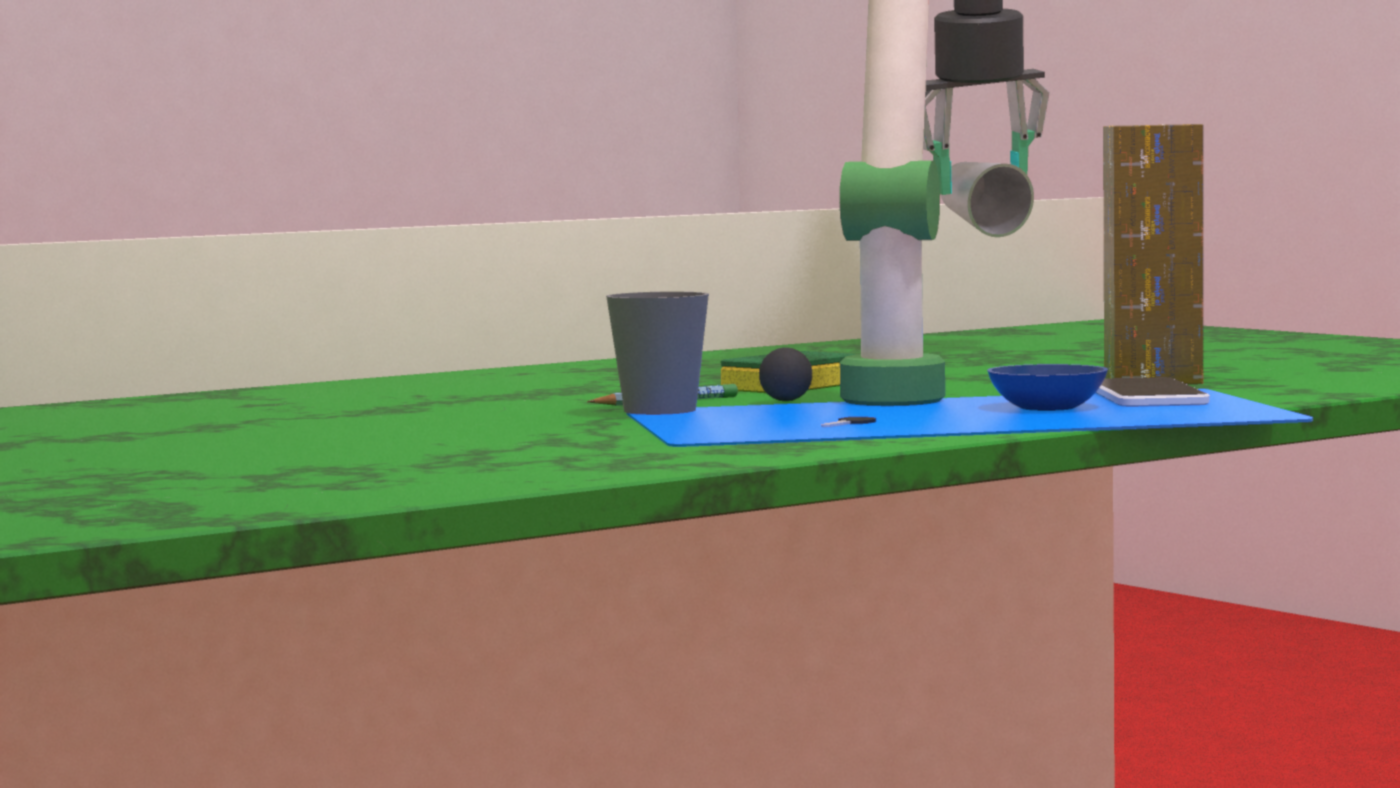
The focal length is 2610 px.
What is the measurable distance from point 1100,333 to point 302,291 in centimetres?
85.3

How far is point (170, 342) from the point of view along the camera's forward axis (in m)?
2.246

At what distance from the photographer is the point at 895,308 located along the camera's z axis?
2.017 meters

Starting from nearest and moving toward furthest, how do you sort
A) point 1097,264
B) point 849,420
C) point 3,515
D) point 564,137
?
point 3,515 < point 849,420 < point 1097,264 < point 564,137

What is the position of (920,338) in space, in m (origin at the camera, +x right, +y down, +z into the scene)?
(0.172, -0.043, 2.032)

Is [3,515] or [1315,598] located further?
[1315,598]

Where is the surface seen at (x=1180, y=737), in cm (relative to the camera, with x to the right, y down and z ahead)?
(69.9, 50.0, 379.6)

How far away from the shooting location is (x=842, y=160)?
563.1 centimetres

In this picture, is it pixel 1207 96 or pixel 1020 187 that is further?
pixel 1207 96

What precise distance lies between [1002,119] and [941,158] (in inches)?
111.33

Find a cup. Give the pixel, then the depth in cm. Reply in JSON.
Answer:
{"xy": [991, 196], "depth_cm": 250.9}

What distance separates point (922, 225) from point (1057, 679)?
3.321ft

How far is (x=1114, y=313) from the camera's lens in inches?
84.62

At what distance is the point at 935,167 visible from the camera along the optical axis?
203.2 cm

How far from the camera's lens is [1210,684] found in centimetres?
414.8

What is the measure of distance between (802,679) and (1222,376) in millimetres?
649

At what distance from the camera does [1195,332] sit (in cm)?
214.8

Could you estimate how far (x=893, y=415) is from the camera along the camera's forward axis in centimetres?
194.7
